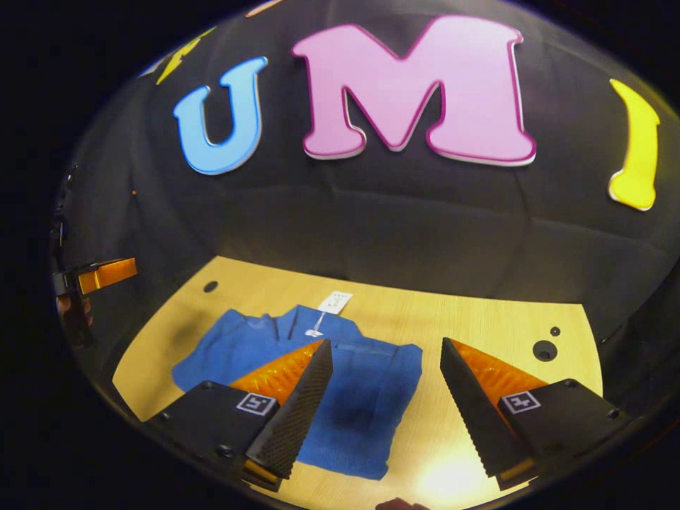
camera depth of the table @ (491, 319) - 36 centimetres
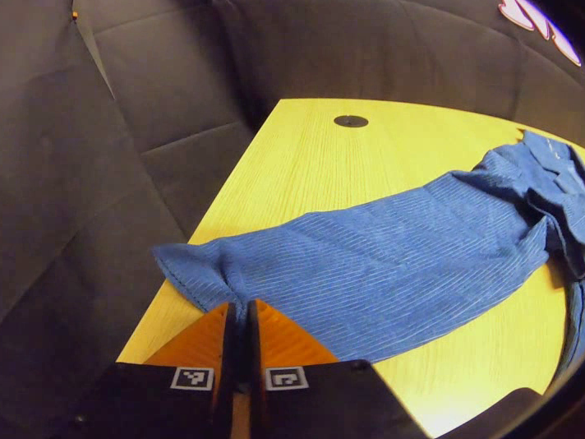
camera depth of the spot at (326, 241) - 19 centimetres
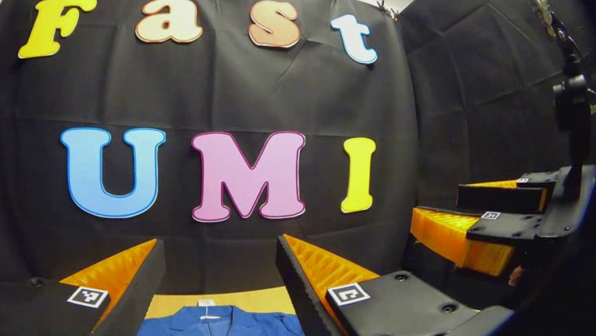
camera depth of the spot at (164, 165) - 70 centimetres
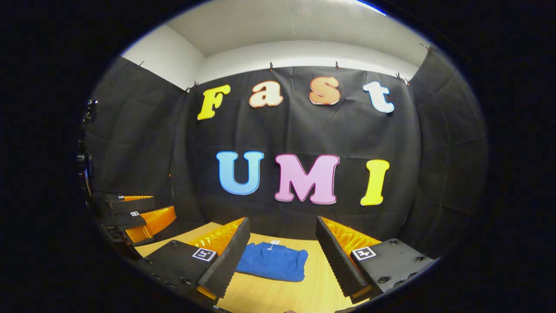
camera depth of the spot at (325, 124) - 74 centimetres
